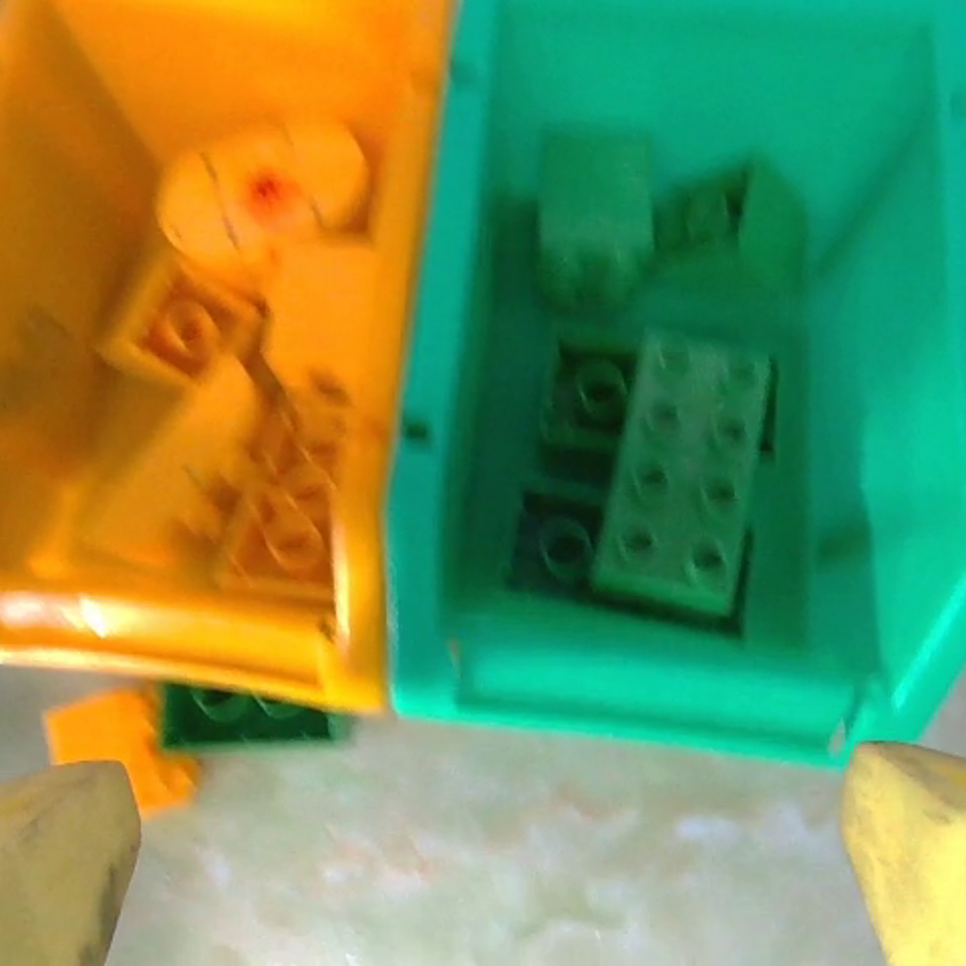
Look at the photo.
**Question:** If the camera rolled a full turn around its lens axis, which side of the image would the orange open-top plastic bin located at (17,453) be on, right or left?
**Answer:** left

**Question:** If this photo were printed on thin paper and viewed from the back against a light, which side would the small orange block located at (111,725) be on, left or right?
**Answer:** right

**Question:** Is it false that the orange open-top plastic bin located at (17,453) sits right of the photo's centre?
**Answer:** yes

